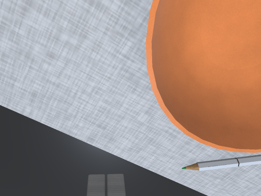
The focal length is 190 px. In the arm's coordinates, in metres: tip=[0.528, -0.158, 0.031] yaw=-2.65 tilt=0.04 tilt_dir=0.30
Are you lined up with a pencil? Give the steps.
Pencil: pixel (237, 161)
Where the gripper would land: (108, 109)
Offset right in the image ≈ 0.133 m
Offset up in the image ≈ -0.057 m
Image right, in the arm's axes = (cos(yaw), sin(yaw)) = (cos(-2.65), sin(-2.65)) = (-0.882, -0.472)
Image up, in the arm's axes = (-sin(yaw), cos(yaw)) = (0.472, -0.882)
Move = offset right · image right + offset up · image up = 0.133 · (-0.882, -0.472) + (-0.057) · (0.472, -0.882) = (-0.144, -0.013) m
Goal = tip + move = (0.528, -0.158) + (-0.144, -0.013) = (0.384, -0.171) m
Length of the move = √((-0.144)² + (-0.013)²) = 0.145 m
Lined up (within 0.02 m)? 0.145 ≥ 0.02, so no
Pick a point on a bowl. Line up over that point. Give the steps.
Bowl: pixel (220, 70)
Where the gripper would land: (108, 109)
Offset right in the image ≈ 0.089 m
Offset up in the image ≈ 0.040 m
Image right, in the arm's axes = (cos(yaw), sin(yaw)) = (cos(-2.65), sin(-2.65)) = (-0.882, -0.472)
Image up, in the arm's axes = (-sin(yaw), cos(yaw)) = (0.472, -0.882)
Move = offset right · image right + offset up · image up = 0.089 · (-0.882, -0.472) + 0.040 · (0.472, -0.882) = (-0.060, -0.077) m
Goal = tip + move = (0.528, -0.158) + (-0.060, -0.077) = (0.468, -0.235) m
Length of the move = √((-0.060)² + (-0.077)²) = 0.098 m
Lined up before moving (within 0.02 m)? 0.098 ≥ 0.02, so no
